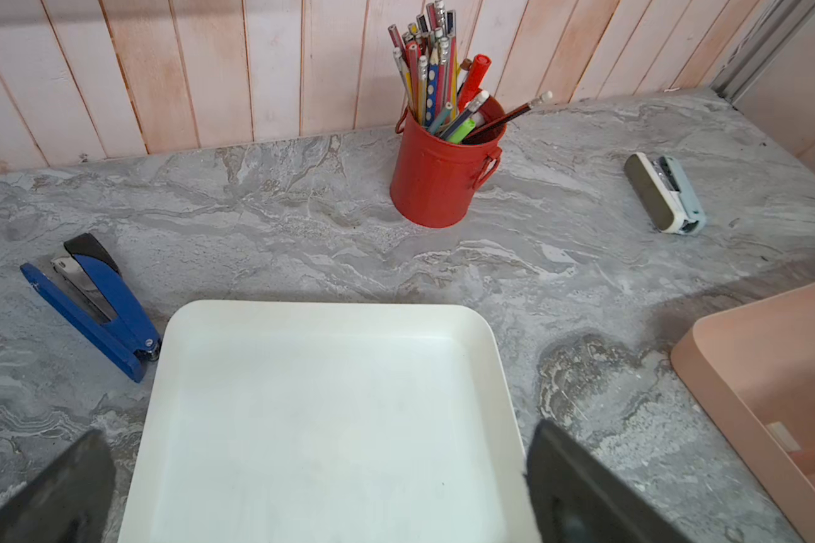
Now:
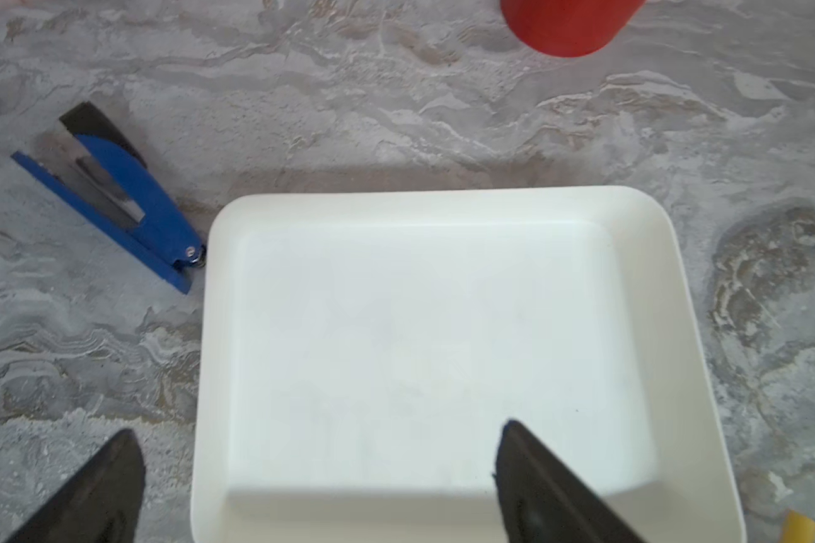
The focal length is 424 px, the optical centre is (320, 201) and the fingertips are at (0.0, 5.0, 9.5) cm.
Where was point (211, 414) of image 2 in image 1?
[143, 487]
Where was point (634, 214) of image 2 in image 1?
[472, 329]
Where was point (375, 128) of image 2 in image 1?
[300, 265]
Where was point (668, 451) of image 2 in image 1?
[512, 520]
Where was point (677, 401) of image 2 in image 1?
[513, 478]
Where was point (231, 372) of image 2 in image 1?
[166, 445]
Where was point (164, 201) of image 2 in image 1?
[135, 305]
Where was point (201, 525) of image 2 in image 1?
out of view
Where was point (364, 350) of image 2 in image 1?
[278, 431]
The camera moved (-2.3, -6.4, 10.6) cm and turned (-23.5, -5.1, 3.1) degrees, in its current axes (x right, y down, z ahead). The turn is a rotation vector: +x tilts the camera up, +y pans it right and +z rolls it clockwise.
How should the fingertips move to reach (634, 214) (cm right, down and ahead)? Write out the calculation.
Match in image 1: (472, 329)
Lens distortion: small
With the camera's turn undone = (472, 329) rotated by (23.5, 5.1, -3.1) degrees = (513, 143)
Parallax in x = 513 - 634 = -121 px
Pixels from centre = 513 - 320 = 193 px
Depth = (focal length * move right - pixels from centre * move ahead) / parallax = (424 * (-2.3) - 193 * 10.6) / (-121) = (-975.2 - 2045.8) / (-121) = -3021 / (-121) = 25.0 cm
Right of the camera = (x - centre x) * depth / focal length = (634 - 320) * 25.0 / 424 = 18.5 cm
Down from the camera = (y - centre y) * depth / focal length = (214 - 201) * 25.0 / 424 = 0.8 cm
Offset = (right, down, depth) - fingertips = (18.5, 0.8, 25.0) - (0.0, 5.0, 9.5) = (18.5, -4.2, 15.5) cm
If I closed now, would that point be between the fingertips? no
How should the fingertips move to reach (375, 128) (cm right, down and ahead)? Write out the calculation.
Match in image 1: (300, 265)
Lens distortion: small, but non-square pixels can throw off triangulation
Depth ~ 31.0 cm
Right of the camera ~ 4.0 cm
Down from the camera ~ -5.0 cm
Offset = (right, down, depth) - fingertips = (4.0, -5.0, 31.0) - (0.0, 5.0, 9.5) = (4.0, -10.0, 21.5) cm
If I closed now, would that point be between the fingertips? no
